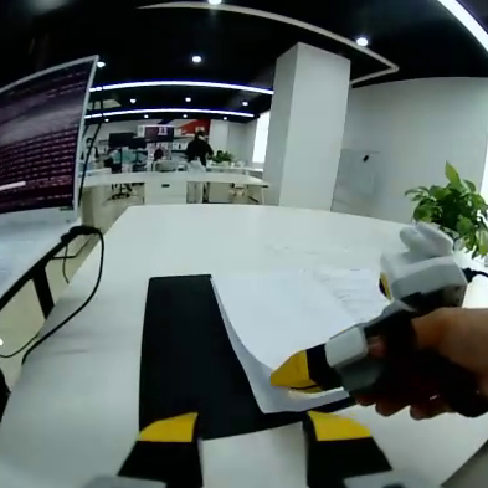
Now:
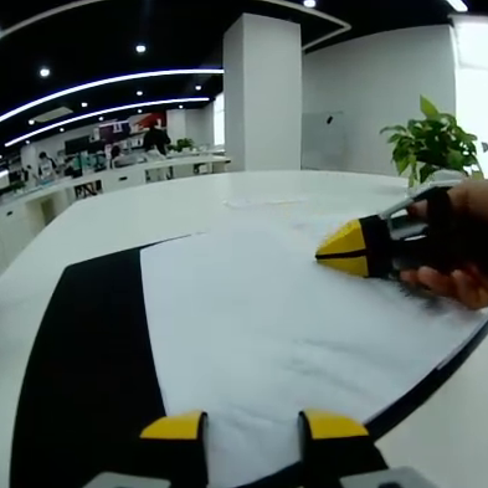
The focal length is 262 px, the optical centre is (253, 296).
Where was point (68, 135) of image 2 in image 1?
[113, 128]
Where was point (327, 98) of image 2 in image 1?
[366, 136]
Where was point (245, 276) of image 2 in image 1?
[286, 312]
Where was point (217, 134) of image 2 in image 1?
[257, 152]
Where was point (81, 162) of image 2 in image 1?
[122, 155]
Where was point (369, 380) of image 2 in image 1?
hidden
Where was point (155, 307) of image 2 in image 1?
[232, 323]
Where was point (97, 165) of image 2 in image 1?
[136, 162]
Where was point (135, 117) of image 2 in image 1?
[180, 121]
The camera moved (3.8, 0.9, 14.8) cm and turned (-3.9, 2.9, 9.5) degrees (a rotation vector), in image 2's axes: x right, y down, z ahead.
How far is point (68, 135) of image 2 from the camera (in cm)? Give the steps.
Same point in image 1: (113, 128)
Lens distortion: too large to triangulate
Estimated depth ≈ 446.4 cm
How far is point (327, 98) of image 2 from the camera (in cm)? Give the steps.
Same point in image 1: (366, 136)
Lens distortion: too large to triangulate
Estimated depth ≈ 271.3 cm
